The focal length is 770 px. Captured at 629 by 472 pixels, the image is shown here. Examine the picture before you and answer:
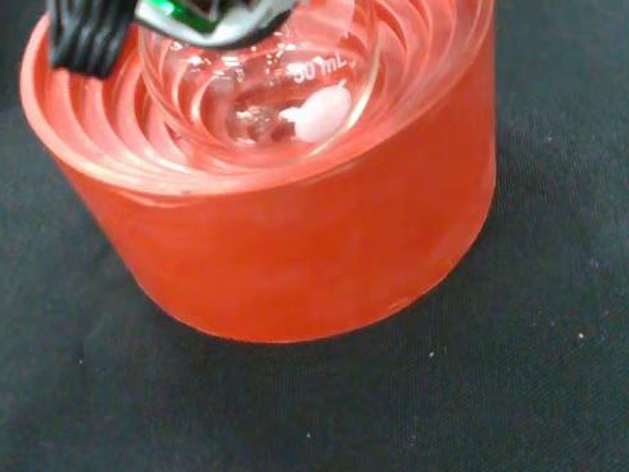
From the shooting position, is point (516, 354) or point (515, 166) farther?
point (515, 166)

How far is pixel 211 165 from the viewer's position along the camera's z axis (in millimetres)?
155

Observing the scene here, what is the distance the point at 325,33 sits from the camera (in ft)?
0.491

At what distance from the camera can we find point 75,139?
0.147m

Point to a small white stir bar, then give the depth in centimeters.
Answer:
(319, 119), 15.0 centimeters

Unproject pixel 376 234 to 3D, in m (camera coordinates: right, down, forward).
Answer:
(0.011, 0.000, 0.141)

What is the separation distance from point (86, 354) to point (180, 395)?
2.6 cm

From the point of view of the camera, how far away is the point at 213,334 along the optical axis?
0.548ft

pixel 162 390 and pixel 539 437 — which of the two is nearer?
pixel 539 437

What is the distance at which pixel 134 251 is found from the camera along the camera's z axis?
0.153m

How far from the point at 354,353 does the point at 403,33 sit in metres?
0.067

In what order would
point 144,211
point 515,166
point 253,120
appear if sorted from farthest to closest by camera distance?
1. point 515,166
2. point 253,120
3. point 144,211

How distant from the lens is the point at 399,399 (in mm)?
150

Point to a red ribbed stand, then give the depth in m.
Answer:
[306,234], 0.135 m

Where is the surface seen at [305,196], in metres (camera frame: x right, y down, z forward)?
(-0.001, -0.006, 0.127)

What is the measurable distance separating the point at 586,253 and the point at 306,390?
6.5 cm

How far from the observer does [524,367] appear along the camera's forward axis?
0.149 m

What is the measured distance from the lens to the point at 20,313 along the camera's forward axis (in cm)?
18.1

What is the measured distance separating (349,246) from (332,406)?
0.034m

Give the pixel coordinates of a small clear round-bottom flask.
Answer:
(270, 82)
